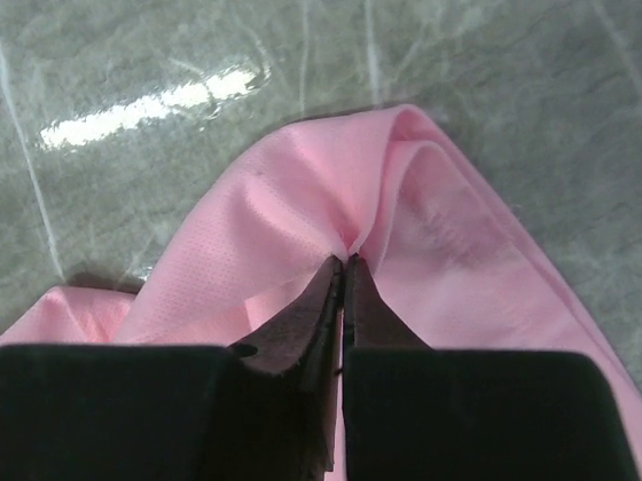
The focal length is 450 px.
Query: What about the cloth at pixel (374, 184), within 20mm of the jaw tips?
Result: no
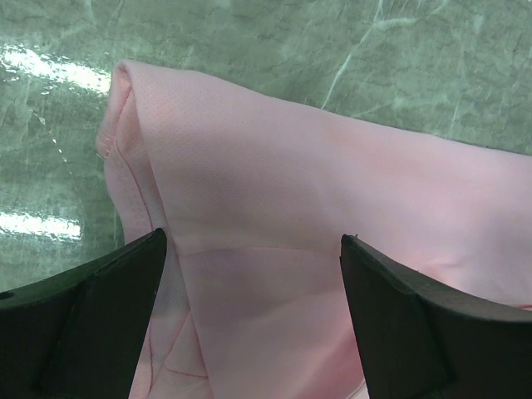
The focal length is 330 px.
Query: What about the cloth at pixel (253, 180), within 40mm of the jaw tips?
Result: yes
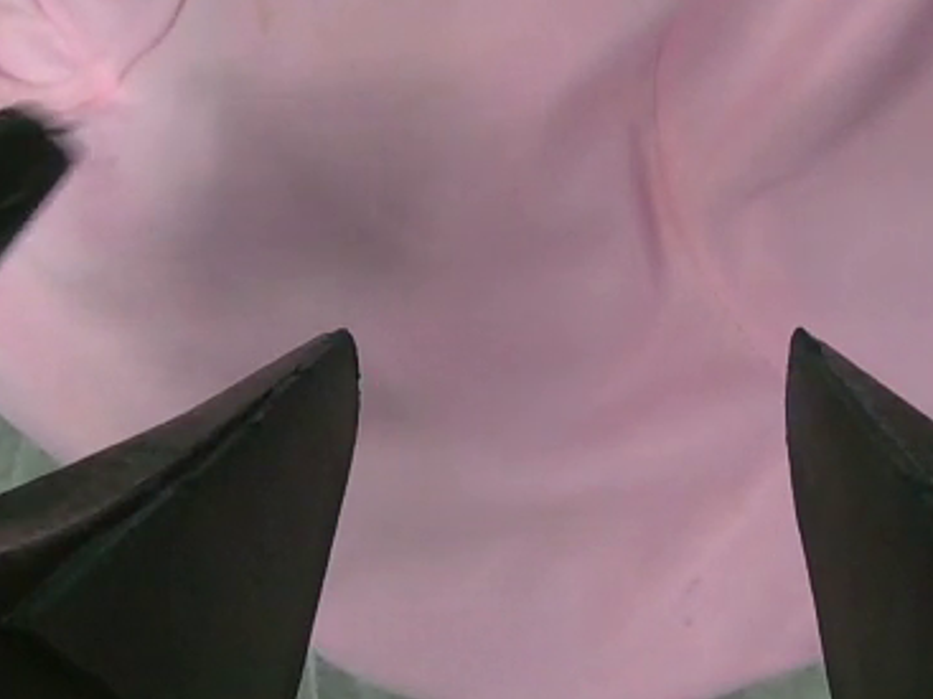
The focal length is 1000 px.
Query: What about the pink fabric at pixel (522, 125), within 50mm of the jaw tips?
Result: no
